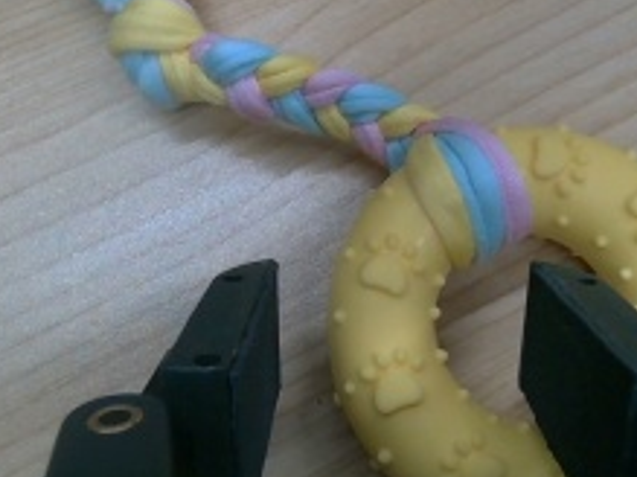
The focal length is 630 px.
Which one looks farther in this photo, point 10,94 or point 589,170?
point 10,94

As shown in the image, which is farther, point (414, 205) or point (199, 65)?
point (199, 65)

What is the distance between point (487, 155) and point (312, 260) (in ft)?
0.153

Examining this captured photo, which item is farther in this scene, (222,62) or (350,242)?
(222,62)

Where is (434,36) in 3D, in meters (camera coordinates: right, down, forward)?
(0.025, -0.043, 0.137)

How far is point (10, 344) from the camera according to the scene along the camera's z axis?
0.409 ft

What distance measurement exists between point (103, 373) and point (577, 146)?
94 mm

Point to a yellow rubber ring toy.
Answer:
(391, 362)

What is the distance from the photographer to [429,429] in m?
0.084

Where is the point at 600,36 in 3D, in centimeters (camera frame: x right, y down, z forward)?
(6.0, -4.3, 13.5)

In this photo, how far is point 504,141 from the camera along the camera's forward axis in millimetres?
93

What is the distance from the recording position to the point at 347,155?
0.429 ft

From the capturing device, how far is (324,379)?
120mm

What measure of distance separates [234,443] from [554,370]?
43mm

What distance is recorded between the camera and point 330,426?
117 millimetres

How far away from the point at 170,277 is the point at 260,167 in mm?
29

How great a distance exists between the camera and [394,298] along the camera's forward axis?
0.289 feet

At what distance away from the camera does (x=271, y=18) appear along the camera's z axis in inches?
5.50
